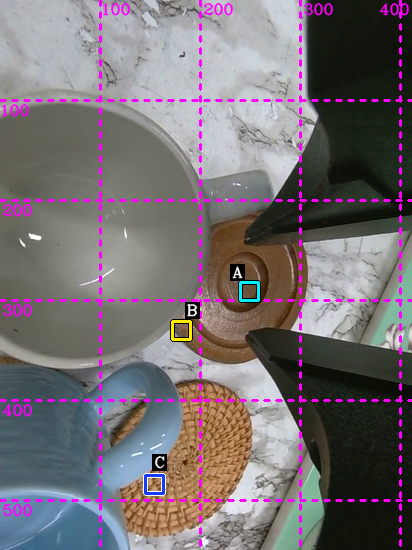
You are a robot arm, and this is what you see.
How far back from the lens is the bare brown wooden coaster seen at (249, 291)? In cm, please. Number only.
23.1
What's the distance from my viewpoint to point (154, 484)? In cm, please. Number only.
21.4
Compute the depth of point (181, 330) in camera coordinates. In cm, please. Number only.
20.7
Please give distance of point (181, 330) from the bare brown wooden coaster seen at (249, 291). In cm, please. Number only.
5.5
